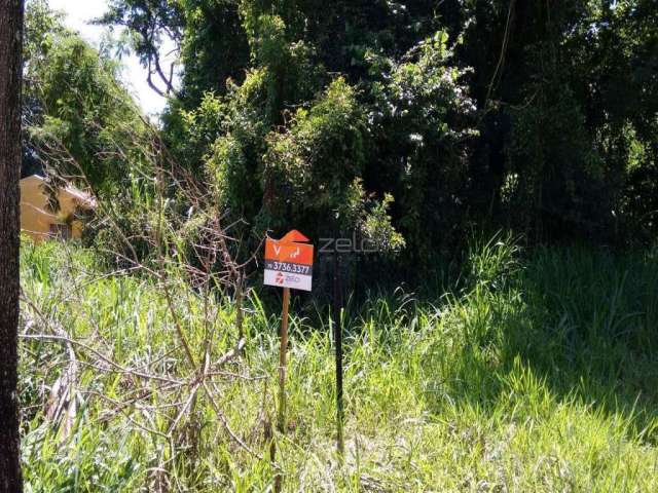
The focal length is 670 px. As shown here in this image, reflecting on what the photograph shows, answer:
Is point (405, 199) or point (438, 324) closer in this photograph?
point (438, 324)

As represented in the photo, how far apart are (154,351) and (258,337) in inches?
33.5

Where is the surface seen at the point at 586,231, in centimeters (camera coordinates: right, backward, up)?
(320, -830, 19)

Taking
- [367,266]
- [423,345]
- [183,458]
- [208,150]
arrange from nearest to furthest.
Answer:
1. [183,458]
2. [423,345]
3. [367,266]
4. [208,150]

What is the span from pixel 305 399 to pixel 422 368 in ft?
3.43

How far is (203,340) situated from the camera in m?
4.85

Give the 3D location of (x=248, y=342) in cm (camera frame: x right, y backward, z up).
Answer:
(-64, -528, -76)

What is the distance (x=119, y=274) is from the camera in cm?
646

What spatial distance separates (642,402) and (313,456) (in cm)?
263

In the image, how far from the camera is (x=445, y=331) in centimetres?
584

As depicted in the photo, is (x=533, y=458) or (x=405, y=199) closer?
(x=533, y=458)

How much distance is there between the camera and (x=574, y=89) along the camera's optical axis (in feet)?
29.7

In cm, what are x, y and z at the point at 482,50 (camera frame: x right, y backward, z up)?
(200, -870, 255)

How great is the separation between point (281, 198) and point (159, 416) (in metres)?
3.06

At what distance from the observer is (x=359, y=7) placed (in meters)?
8.04

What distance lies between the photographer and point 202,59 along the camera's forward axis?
9.31 meters

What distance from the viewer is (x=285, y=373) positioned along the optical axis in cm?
439

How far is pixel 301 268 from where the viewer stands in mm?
4203

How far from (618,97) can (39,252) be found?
7504 mm

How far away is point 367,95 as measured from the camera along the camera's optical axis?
7.30m

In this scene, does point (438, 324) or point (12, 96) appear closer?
point (12, 96)

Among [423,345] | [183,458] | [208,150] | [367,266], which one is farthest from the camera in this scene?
[208,150]

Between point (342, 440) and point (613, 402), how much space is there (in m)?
2.04
